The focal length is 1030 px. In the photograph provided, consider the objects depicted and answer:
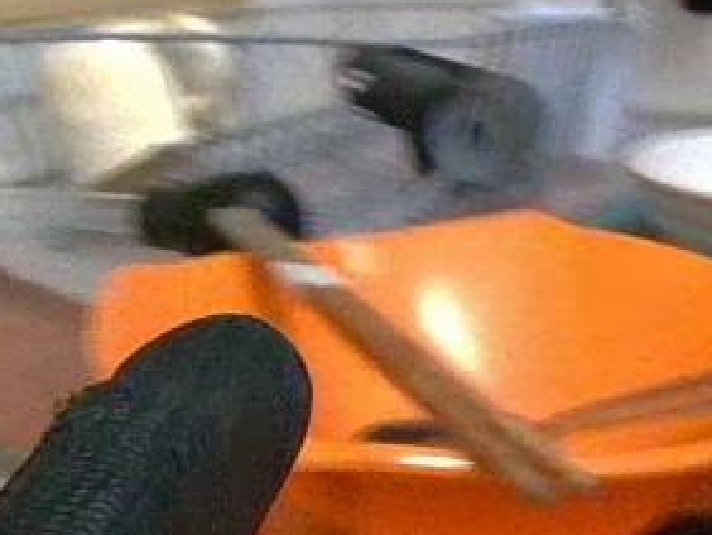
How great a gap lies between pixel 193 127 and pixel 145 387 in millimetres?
500

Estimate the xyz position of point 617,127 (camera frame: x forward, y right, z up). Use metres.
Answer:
(0.675, 0.175, 0.094)

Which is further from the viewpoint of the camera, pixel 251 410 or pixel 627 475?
pixel 627 475

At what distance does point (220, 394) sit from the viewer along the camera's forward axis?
84mm

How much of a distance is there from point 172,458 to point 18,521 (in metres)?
0.011

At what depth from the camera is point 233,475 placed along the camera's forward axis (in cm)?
8.4

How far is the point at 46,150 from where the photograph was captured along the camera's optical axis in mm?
595

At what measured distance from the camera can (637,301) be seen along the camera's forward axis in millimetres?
322

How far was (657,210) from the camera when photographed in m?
0.395

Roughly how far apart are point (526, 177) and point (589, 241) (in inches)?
11.21

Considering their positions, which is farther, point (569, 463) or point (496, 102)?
point (496, 102)

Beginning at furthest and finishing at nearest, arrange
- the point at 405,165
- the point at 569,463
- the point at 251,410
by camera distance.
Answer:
the point at 405,165, the point at 569,463, the point at 251,410

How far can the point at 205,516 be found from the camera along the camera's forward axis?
0.079 metres

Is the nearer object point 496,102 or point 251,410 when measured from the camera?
point 251,410

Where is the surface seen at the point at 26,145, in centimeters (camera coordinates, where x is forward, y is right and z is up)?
(61.3, -18.1, 6.8)

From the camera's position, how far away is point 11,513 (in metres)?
0.070

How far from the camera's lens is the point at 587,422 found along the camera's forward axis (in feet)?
0.905

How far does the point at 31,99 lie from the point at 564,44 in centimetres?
31.1

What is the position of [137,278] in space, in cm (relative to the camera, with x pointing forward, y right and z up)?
(29.3, -5.8, -0.3)

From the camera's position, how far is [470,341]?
0.335 meters

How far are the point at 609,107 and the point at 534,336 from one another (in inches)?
14.65

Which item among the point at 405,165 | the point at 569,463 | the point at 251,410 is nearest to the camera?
the point at 251,410

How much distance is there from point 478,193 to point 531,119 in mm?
71
